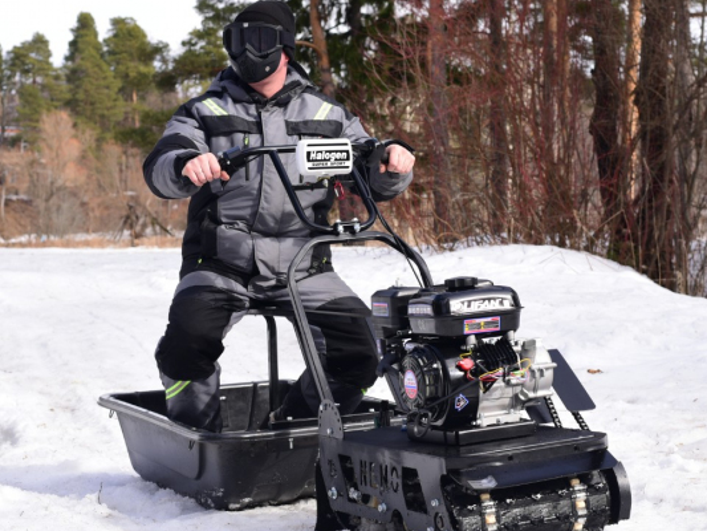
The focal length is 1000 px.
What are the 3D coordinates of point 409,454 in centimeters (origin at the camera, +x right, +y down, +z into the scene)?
(15, 52, 280)

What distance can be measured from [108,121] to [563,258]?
54707mm

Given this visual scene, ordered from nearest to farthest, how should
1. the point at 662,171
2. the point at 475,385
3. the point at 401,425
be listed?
the point at 475,385 → the point at 401,425 → the point at 662,171

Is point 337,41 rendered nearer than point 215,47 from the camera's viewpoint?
Yes

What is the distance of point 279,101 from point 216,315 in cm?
85

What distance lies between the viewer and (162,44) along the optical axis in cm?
2624

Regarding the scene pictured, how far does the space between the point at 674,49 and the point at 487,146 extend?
2.20 meters

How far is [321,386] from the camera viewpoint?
10.6ft

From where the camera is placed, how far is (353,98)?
49.9ft

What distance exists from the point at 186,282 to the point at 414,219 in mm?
8451

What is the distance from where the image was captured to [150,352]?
299 inches

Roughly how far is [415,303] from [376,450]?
1.46 feet

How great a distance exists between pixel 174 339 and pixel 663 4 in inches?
331

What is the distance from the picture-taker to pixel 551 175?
417 inches

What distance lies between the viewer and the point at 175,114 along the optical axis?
3.87 m

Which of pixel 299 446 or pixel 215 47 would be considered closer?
pixel 299 446

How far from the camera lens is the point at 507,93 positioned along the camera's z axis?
10.7 meters

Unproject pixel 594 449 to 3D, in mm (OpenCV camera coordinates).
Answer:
(679, 517, 2834)

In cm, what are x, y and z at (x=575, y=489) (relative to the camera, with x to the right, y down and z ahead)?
(62, 63, 284)

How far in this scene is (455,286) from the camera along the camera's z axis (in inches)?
114

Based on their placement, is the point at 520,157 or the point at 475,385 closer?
the point at 475,385

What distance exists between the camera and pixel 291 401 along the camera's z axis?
161 inches

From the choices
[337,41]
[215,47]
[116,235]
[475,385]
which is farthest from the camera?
[116,235]
